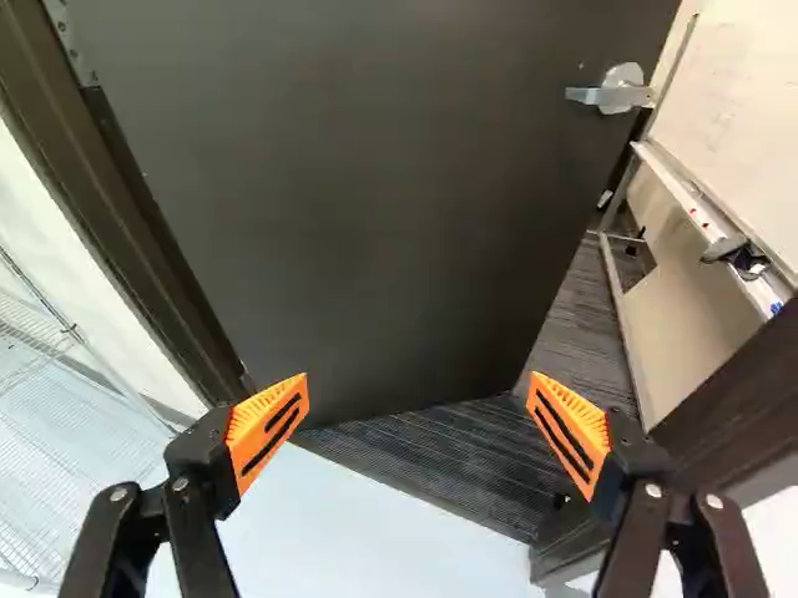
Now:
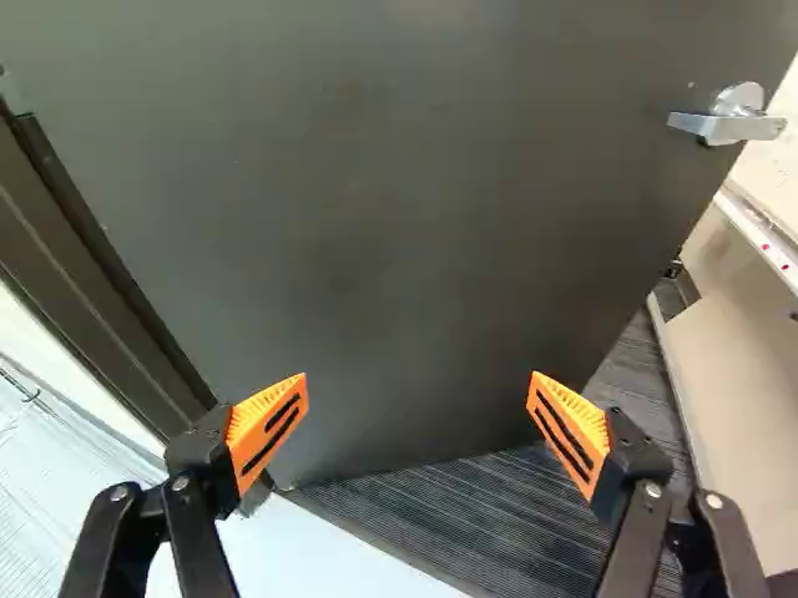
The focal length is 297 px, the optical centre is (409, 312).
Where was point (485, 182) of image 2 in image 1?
[433, 142]
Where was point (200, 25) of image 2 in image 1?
[225, 24]
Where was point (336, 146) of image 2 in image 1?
[320, 112]
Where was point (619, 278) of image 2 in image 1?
[550, 228]
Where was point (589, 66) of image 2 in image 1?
[500, 54]
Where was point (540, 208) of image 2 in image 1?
[478, 165]
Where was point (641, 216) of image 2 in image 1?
[559, 173]
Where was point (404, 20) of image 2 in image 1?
[365, 22]
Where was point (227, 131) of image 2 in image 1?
[242, 99]
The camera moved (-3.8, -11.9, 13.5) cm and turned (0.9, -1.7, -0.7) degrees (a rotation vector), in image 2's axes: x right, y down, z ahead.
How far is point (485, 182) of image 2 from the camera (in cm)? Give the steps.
Same point in image 1: (433, 142)
Lens distortion: small
Corrected for the turn = (433, 142) rotated by (-0.9, 1.7, 0.7) degrees = (444, 148)
Disparity in x = 444 − 485 = -41 px
Pixels from centre = 444 − 409 = 35 px
Depth = (focal length × move right − pixels from centre × move ahead) / disparity = (297 × (-3.8) − 35 × 13.5) / (-41) = (-1128.6 − 472.5) / (-41) = -1601.1 / (-41) = 39.1 cm
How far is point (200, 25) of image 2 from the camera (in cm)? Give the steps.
Same point in image 1: (225, 24)
Lens distortion: too large to triangulate
Estimated depth ≈ 25.2 cm
